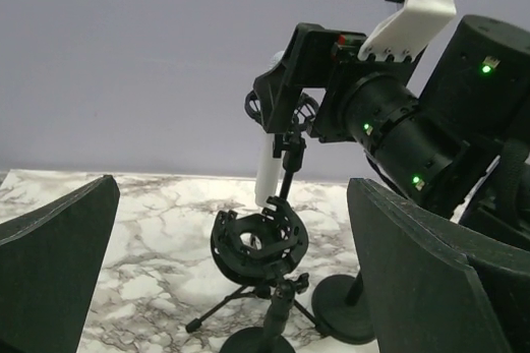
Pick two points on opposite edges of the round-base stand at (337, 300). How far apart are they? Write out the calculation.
True span ≈ 10.2 cm
Opposite edges: (331, 275), (349, 343)
Span in the image = √((349 - 331)² + (343 - 275)²) = 70 px
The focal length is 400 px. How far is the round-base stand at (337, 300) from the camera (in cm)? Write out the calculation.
Depth = focal length × true span / span in the image = 400 × 10.2 / 70 = 58.3 cm
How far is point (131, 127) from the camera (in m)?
0.731
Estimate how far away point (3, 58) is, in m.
0.629
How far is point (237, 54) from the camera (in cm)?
67.2
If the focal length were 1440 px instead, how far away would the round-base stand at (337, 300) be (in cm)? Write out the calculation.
Depth = focal length × true span / span in the image = 1440 × 10.2 / 70 = 209.8 cm
